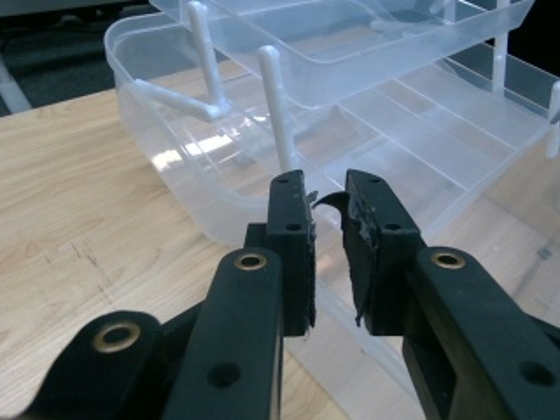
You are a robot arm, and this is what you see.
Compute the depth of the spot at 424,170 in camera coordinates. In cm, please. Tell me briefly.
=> I'd estimate 25.4 centimeters.
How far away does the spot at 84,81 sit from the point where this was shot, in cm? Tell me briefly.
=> The depth is 160.3 centimeters.
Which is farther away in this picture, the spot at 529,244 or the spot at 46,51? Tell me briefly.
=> The spot at 46,51 is further.
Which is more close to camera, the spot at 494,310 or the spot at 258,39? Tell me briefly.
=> The spot at 494,310.
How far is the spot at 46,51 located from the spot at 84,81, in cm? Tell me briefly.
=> Looks like 29.2 centimeters.
